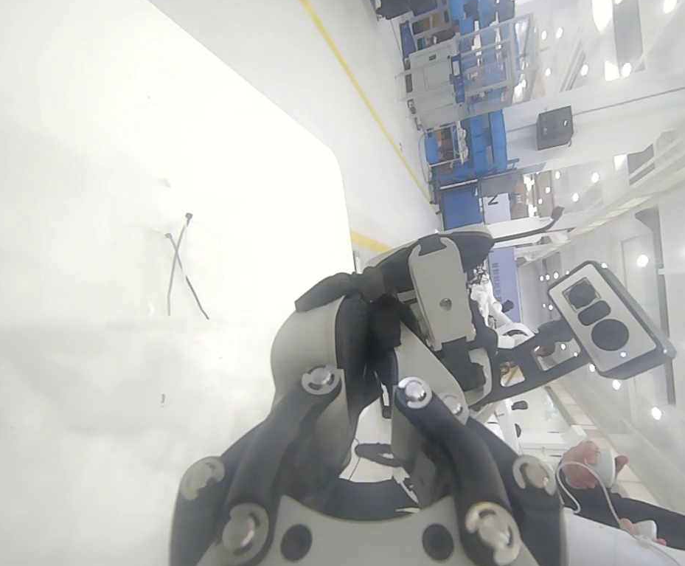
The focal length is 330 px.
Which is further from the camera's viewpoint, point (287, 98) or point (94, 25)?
point (287, 98)

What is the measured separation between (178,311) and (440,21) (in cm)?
598.8

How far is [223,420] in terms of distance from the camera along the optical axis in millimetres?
368

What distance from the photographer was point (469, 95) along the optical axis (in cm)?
491.9

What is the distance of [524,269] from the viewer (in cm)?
623.4

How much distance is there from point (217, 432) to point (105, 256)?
0.201m

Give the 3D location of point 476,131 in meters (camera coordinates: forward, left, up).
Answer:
(5.219, -2.174, 2.362)

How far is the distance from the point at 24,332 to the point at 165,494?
172mm

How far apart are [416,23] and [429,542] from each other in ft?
20.535

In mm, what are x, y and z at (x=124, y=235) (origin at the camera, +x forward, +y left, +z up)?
(311, 185, 38)

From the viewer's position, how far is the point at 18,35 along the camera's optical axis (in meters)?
0.271

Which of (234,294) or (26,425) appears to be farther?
(234,294)

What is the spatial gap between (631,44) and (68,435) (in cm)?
695.3

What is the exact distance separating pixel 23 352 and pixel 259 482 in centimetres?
25.2

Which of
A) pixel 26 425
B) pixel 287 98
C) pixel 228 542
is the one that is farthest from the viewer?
pixel 287 98

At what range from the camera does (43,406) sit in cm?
23.7

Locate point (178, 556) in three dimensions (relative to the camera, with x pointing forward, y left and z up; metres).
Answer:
(0.063, 0.031, -0.053)

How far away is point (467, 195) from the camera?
5623mm

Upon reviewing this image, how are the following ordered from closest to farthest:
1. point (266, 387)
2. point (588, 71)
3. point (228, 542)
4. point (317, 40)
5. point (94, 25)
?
1. point (228, 542)
2. point (94, 25)
3. point (266, 387)
4. point (317, 40)
5. point (588, 71)

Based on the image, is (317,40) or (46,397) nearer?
(46,397)

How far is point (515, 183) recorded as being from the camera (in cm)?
542.9

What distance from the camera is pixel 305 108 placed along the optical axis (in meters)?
2.210

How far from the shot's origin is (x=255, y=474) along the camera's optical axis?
0.069 m
